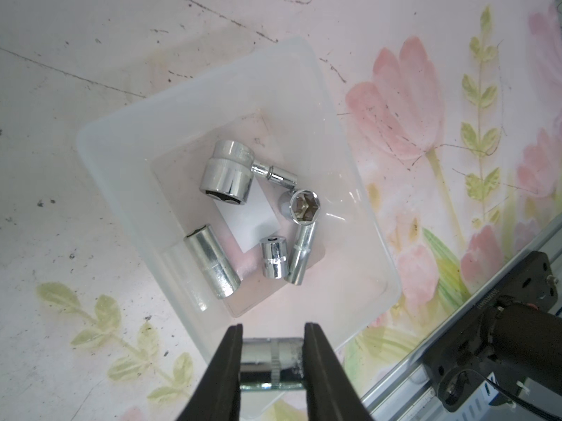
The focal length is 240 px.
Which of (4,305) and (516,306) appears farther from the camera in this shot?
(516,306)

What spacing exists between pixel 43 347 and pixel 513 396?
414 millimetres

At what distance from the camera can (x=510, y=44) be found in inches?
10.40

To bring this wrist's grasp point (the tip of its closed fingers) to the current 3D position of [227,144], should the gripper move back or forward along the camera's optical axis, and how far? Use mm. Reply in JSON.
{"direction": "forward", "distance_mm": 50}

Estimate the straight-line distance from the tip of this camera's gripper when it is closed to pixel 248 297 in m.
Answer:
0.094

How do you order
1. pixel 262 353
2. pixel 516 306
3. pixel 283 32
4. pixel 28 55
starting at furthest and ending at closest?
pixel 516 306 → pixel 283 32 → pixel 28 55 → pixel 262 353

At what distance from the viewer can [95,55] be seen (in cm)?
14.2

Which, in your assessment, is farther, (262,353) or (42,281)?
(42,281)

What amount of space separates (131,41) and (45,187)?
102 mm

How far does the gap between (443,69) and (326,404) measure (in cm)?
29.0

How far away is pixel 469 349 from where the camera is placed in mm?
257

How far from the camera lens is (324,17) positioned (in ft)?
0.624

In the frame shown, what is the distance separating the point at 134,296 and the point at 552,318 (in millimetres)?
367

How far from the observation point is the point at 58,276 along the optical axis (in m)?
0.145

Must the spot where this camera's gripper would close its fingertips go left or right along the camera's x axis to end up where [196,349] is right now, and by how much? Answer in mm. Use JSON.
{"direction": "left", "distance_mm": 61}

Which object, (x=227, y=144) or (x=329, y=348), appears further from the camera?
(x=227, y=144)

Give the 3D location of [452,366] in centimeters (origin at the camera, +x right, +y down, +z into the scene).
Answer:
(17.7, 15.1, 25.5)

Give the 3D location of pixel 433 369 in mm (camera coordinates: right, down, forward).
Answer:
(153, 150, 247)

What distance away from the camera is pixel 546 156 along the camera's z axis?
0.985ft

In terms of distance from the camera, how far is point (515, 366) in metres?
0.237

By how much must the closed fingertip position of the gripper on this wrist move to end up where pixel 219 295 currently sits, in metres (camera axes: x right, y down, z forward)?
(-0.039, 0.006, 0.065)

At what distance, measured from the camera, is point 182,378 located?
176 millimetres

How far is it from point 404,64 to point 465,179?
132 millimetres

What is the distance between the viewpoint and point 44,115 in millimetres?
136

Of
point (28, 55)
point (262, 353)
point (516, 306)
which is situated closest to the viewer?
point (262, 353)

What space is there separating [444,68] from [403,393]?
0.308 m

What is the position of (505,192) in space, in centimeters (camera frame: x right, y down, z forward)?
(25.8, -2.0, 28.1)
